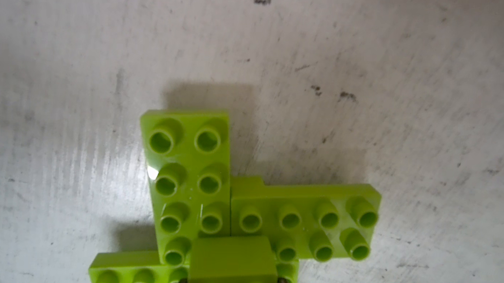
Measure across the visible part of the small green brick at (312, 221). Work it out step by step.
Real span ≈ 6.0 cm
Endpoints: (231, 216), (373, 226)
Apparent span = √((373 - 231)² + (226 - 216)²) = 142 px
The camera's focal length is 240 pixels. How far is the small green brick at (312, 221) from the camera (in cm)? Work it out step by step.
Distance = focal length × real span / apparent span = 240 × 6.0 / 142 = 10.1 cm
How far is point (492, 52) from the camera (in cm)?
11.0
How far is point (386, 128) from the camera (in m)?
0.118
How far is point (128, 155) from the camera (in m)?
0.113
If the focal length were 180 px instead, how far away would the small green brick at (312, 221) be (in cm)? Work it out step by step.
Distance = focal length × real span / apparent span = 180 × 6.0 / 142 = 7.6 cm
